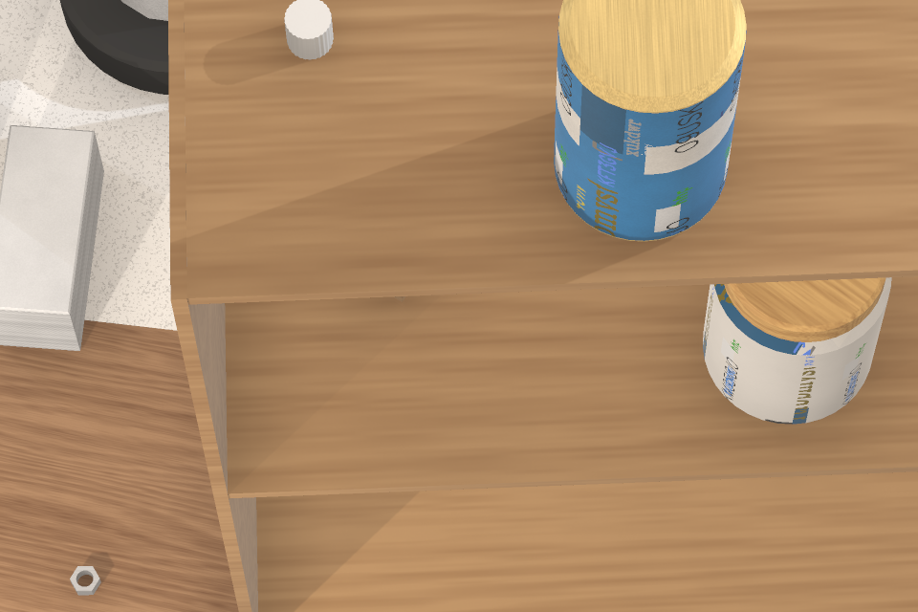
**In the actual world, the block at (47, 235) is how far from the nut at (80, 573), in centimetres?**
17

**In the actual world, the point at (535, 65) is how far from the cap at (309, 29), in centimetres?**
9

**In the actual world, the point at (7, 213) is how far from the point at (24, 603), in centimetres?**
19

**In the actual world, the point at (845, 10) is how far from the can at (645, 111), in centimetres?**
18

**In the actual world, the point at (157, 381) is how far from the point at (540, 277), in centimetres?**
51

